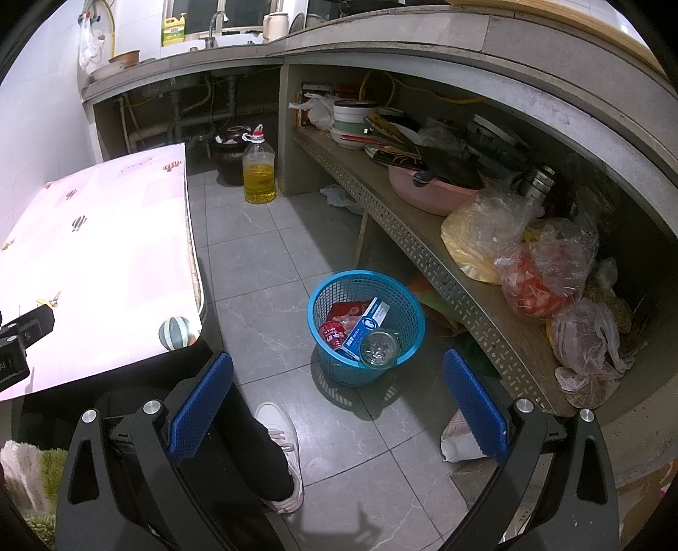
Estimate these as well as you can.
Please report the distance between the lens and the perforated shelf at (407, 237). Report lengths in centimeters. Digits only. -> 52
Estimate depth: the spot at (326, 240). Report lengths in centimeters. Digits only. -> 103
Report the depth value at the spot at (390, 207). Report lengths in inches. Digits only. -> 22
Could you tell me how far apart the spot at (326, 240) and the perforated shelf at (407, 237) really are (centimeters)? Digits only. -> 55
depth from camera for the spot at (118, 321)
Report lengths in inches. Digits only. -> 7
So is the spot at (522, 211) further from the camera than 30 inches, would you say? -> No.
